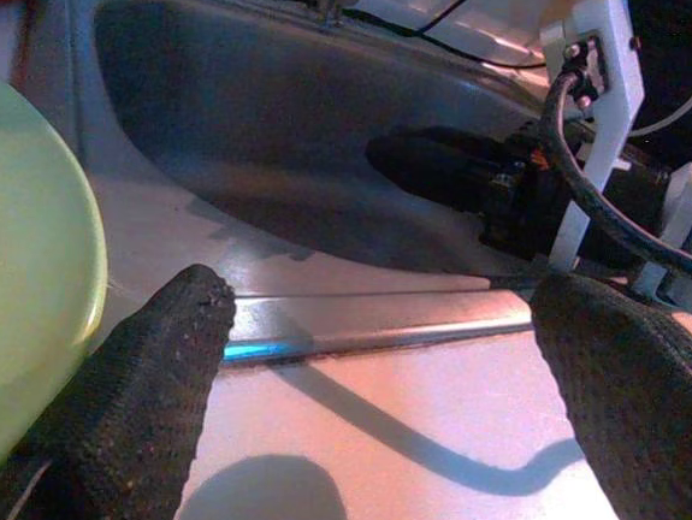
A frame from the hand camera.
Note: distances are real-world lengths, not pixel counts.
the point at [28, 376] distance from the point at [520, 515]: 111 millimeters
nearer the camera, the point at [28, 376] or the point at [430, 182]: The point at [28, 376]
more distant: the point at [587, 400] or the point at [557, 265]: The point at [557, 265]
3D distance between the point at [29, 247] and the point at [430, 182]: 162 millimeters
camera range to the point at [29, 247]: 108 millimeters
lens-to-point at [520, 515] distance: 117 millimeters
